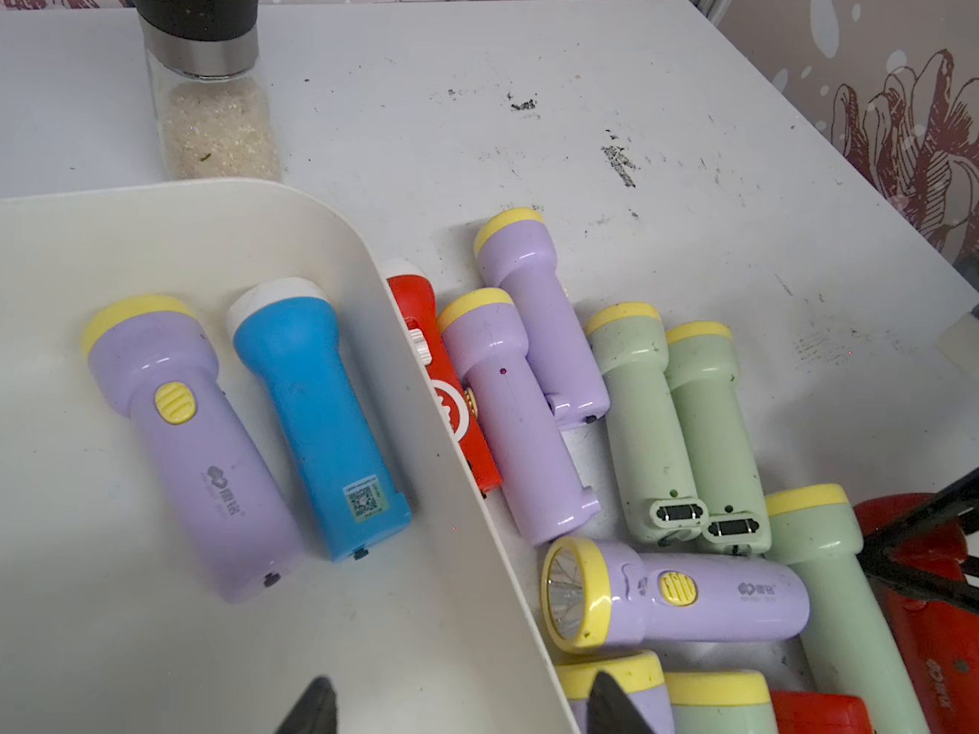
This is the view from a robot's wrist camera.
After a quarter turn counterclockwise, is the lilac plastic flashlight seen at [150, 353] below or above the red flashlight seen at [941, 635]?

Below.

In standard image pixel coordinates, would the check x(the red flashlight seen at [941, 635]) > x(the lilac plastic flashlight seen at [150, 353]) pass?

Yes.

